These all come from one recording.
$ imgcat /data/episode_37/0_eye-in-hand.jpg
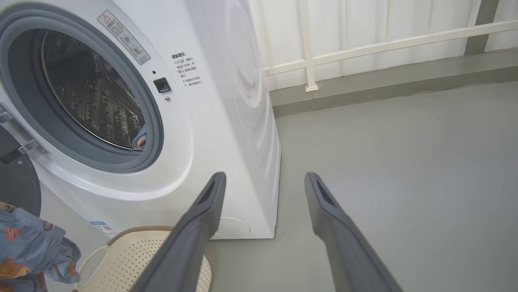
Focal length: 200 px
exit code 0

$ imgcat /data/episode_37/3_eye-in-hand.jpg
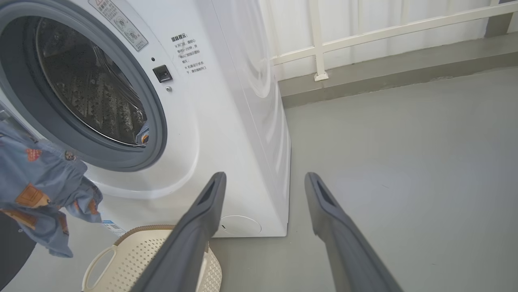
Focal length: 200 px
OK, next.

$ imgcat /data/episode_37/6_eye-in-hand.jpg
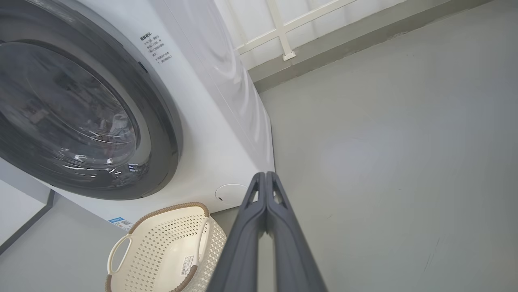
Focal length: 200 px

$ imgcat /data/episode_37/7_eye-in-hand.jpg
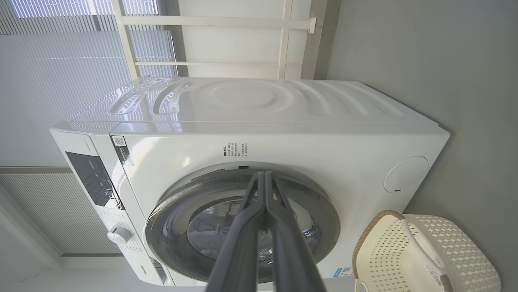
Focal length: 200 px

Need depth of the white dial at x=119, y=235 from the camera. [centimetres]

47.9 centimetres

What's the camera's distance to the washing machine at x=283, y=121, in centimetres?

38.3 centimetres

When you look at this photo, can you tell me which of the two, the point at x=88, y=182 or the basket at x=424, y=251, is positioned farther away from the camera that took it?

The point at x=88, y=182

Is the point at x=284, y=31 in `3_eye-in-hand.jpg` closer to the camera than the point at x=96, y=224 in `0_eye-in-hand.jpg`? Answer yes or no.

No

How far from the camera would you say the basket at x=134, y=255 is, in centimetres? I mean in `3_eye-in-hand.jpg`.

49.0 centimetres

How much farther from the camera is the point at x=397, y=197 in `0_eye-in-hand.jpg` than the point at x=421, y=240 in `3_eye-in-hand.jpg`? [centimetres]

12.0 centimetres

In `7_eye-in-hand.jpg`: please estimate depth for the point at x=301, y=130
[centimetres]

35.6 centimetres

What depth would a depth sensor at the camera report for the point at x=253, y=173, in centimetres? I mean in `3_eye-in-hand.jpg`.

34.0 centimetres

